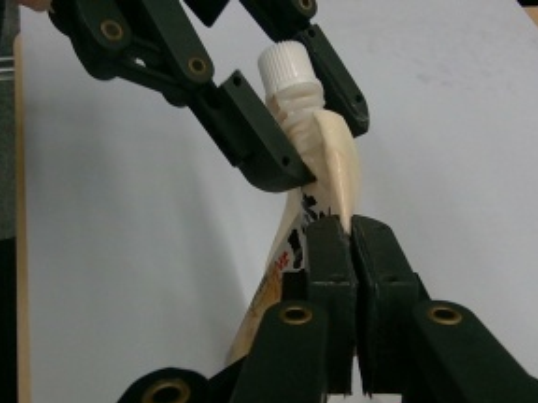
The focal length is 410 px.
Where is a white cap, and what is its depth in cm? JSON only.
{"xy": [284, 60], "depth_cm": 10.8}
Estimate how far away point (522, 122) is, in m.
0.366
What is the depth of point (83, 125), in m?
0.278
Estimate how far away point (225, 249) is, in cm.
25.3
